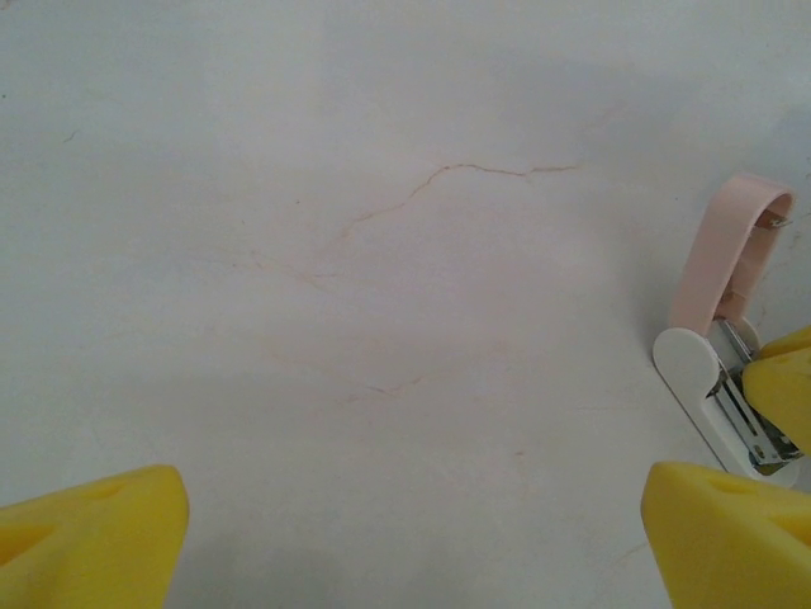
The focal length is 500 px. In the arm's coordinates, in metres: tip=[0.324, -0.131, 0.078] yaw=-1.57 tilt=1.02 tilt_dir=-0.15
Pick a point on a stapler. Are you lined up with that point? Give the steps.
Stapler: pixel (739, 387)
Spot straight below the gripper: (364, 533)
Error right in the image ≈ 0.130 m
Error up in the image ≈ 0.048 m
Image right, in the arm's axes = (cos(yaw), sin(yaw)) = (cos(-1.57), sin(-1.57)) = (0.001, -1.000)
Image up, in the arm's axes = (-sin(yaw), cos(yaw)) = (1.000, 0.001)
Move = error right × image right + error up × image up = 0.130 × (0.001, -1.000) + 0.048 × (1.000, 0.001) = (0.048, -0.130) m
New position = tip + move = (0.324, -0.131) + (0.048, -0.130) = (0.372, -0.261) m
Length of the move = √(0.048² + (-0.130)²) = 0.139 m
Lined up (within 0.02 m)? 0.139 ≥ 0.02, so no
